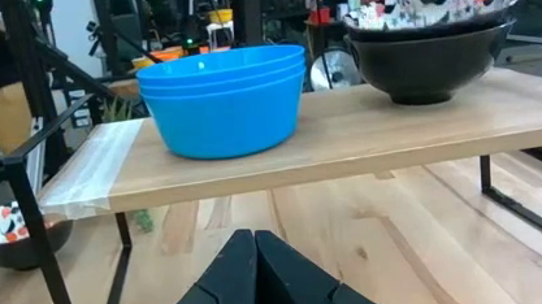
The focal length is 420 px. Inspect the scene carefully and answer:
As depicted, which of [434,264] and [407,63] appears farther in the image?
[434,264]

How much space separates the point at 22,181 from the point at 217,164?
0.393 feet

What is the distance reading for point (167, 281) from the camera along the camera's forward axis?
0.403 meters

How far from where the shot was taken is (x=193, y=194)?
254 mm

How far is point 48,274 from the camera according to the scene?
0.830 feet

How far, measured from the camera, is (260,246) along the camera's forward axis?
9.4 centimetres

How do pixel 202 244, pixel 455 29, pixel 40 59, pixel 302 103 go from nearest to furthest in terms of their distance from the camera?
pixel 455 29
pixel 302 103
pixel 202 244
pixel 40 59

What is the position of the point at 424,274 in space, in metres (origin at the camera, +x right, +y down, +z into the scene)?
(0.136, 0.110, 0.386)

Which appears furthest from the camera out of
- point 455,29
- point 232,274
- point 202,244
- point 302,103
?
point 202,244

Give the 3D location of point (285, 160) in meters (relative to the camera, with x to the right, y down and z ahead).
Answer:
(0.008, 0.006, 0.275)

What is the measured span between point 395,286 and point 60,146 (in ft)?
2.030

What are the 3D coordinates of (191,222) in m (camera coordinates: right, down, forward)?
(-0.100, 0.088, 0.516)

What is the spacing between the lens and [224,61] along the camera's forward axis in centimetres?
35.2

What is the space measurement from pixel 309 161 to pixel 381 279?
0.176m

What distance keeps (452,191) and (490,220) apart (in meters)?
0.075

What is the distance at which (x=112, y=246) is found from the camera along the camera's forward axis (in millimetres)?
474

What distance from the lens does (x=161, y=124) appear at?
0.286m

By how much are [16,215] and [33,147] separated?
306 mm

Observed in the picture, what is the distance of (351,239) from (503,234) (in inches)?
5.74

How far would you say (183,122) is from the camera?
27.1cm

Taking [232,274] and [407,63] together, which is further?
[407,63]

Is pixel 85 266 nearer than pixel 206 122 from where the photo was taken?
No

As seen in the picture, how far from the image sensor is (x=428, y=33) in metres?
0.300
